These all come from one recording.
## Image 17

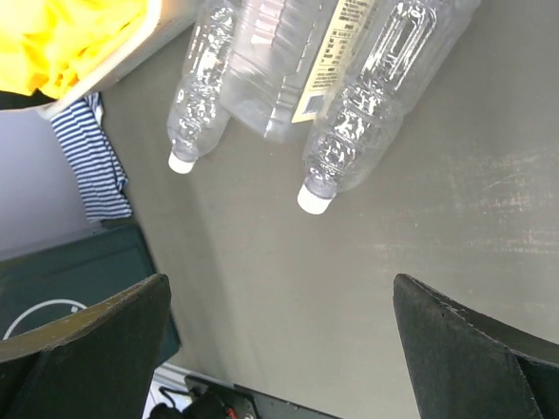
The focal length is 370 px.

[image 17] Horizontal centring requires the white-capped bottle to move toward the left.
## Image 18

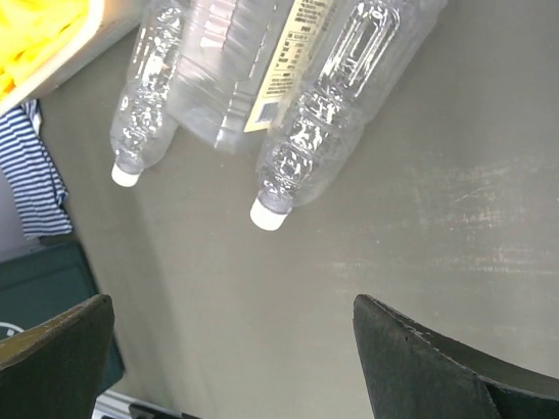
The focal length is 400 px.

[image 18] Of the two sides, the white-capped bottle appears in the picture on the right.
